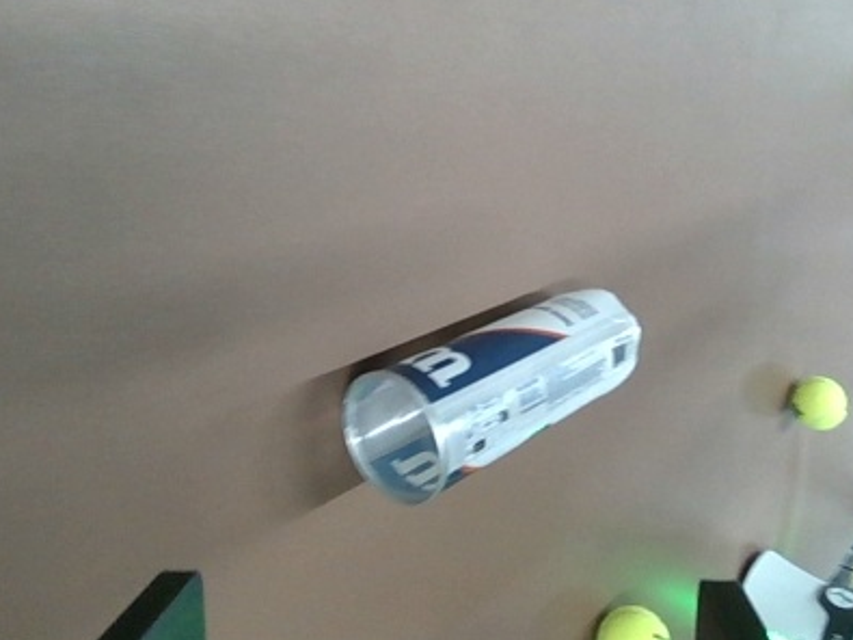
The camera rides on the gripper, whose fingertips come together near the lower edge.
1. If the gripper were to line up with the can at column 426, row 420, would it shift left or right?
left
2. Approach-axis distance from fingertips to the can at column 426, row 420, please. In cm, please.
26.6
